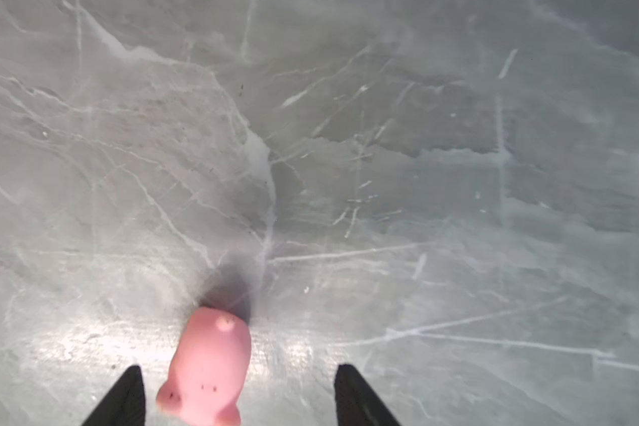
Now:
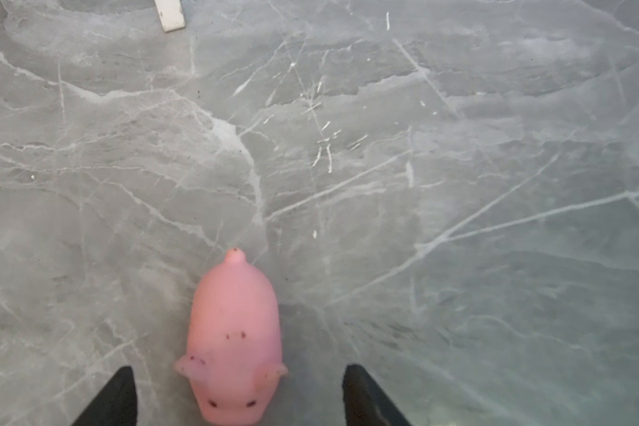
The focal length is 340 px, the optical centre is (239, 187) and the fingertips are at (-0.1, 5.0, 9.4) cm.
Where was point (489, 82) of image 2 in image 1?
[563, 196]
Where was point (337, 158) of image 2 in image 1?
[359, 225]
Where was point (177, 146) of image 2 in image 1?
[202, 152]
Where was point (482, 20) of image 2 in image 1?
[618, 108]
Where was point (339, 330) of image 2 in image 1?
[294, 368]
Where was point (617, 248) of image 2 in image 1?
[547, 386]
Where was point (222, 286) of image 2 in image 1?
[207, 348]
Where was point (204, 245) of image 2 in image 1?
[205, 265]
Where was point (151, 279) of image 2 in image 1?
[151, 278]
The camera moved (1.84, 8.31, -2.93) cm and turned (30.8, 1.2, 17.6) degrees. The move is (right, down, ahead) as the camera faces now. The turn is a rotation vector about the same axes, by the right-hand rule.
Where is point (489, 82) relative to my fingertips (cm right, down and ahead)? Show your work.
Same point in image 1: (563, 196)
Lens distortion: small
Without the rotation = (563, 196) rotated by (-30.8, -1.2, -17.6) degrees = (592, 281)
Shift in y = 281 − 82 = 199 px
Pixels from centre = 281 − 187 = 94 px
Depth = (focal length × move down − pixels from centre × move ahead) / shift = (340 × 8.31 − 94 × (-2.93)) / 199 = (2825.4 − (-275.42)) / 199 = 3100.82 / 199 = 15.6 cm
Right of the camera ≈ 11.5 cm
Down from the camera ≈ -4.5 cm
From the fingertips = (right, down, depth) − fingertips = (11.5, -4.5, 15.6) − (-0.1, 5.0, 9.4) = (11.6, -9.5, 6.2) cm
Between the fingers? no
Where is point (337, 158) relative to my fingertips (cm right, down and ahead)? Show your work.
Same point in image 1: (359, 225)
Lens distortion: small
Without the rotation = (359, 225) rotated by (-30.8, -1.2, -17.6) degrees = (413, 389)
Shift in y = 389 − 158 = 231 px
Pixels from centre = 389 − 187 = 202 px
Depth = (focal length × move down − pixels from centre × move ahead) / shift = (340 × 8.31 − 202 × (-2.93)) / 231 = (2825.4 − (-591.86)) / 231 = 3417.26 / 231 = 14.8 cm
Right of the camera = (x − centre x) × depth / focal length = (337 − 239) × 14.8 / 340 = 4.3 cm
Down from the camera = (y − centre y) × depth / focal length = (158 − 187) × 14.8 / 340 = -1.3 cm
From the fingertips = (right, down, depth) − fingertips = (4.3, -1.3, 14.8) − (-0.1, 5.0, 9.4) = (4.4, -6.3, 5.4) cm
Between the fingers? no
